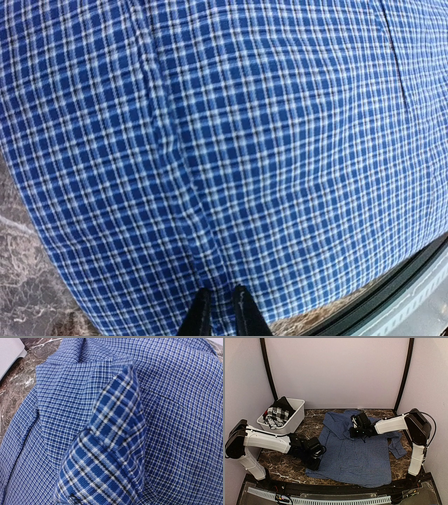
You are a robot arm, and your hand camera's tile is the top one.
i need the depth for the black frame rail at (406,280)
Measure in centimetres. Answer in JSON. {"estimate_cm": 15.4}
In gripper terms, how much left/right and up/down until the tool tip points at the black frame rail at (406,280)? Measure in centimetres. Answer in JSON. Positive means left and down. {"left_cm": -16.8, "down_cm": 6.8}
